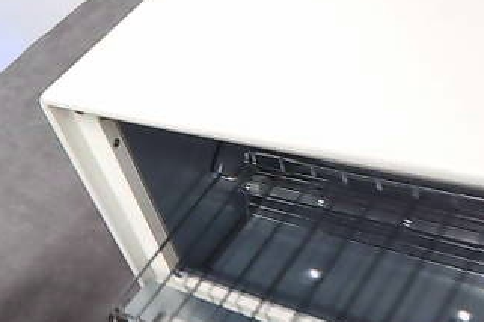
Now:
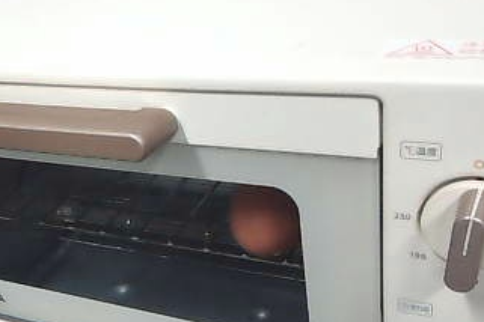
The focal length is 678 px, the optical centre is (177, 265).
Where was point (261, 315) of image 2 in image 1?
[460, 317]
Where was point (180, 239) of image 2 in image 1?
[370, 224]
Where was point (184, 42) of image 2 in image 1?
[413, 104]
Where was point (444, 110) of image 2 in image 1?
out of view
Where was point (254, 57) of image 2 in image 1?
out of view
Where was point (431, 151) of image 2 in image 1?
out of view
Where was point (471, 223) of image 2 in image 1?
out of view
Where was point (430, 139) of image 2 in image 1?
out of view
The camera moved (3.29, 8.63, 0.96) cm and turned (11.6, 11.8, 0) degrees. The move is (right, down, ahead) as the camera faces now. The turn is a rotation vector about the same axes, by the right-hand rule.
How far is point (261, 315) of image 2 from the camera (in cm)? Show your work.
In image 1: (460, 317)
Lens distortion: small
Corrected for the turn = (460, 317) rotated by (-11.6, -11.8, 0) degrees = (314, 452)
Disparity in y = 452 - 315 = 137 px
Pixels from centre = 452 - 265 = 187 px
Depth = (focal length * move down - pixels from centre * move ahead) / disparity = (678 * 8.63 - 187 * 0.96) / 137 = (5851.14 - 179.52) / 137 = 5671.62 / 137 = 41.4 cm
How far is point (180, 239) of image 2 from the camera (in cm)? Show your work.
In image 1: (370, 224)
Lens distortion: small
Corrected for the turn = (370, 224) rotated by (-11.6, -11.8, 0) degrees = (226, 361)
Disparity in y = 361 - 239 = 122 px
Pixels from centre = 361 - 265 = 96 px
Depth = (focal length * move down - pixels from centre * move ahead) / disparity = (678 * 8.63 - 96 * 0.96) / 122 = (5851.14 - 92.16) / 122 = 5758.98 / 122 = 47.2 cm
